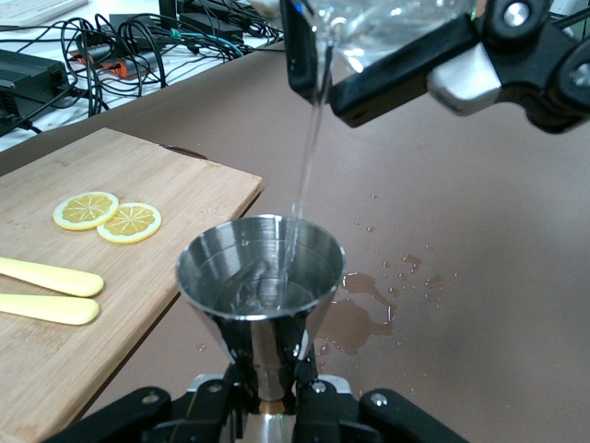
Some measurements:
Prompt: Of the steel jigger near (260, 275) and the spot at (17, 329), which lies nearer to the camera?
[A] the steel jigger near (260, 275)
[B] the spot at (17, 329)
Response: [A] the steel jigger near (260, 275)

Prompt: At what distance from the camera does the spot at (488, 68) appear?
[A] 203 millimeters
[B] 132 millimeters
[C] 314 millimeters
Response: [B] 132 millimeters

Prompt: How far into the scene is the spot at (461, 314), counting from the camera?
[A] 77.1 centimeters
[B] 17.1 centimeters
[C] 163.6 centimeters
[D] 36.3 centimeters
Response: [D] 36.3 centimeters

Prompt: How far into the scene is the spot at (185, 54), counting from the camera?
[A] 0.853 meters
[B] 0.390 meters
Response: [A] 0.853 meters

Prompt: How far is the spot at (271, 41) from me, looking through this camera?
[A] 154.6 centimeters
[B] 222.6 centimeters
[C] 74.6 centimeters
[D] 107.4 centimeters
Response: [D] 107.4 centimeters

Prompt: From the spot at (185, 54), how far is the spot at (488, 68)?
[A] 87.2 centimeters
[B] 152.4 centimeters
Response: [A] 87.2 centimeters

